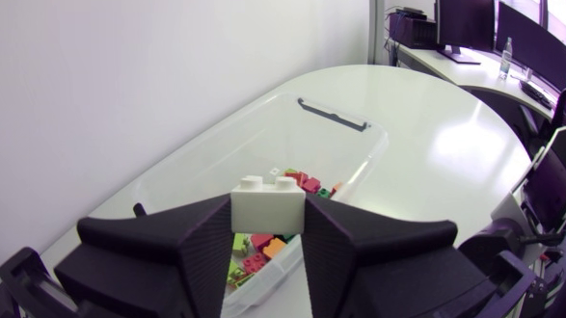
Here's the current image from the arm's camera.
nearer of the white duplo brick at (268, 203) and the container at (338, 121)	The white duplo brick.
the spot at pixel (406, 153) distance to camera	461 mm.
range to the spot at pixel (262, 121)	331 mm.
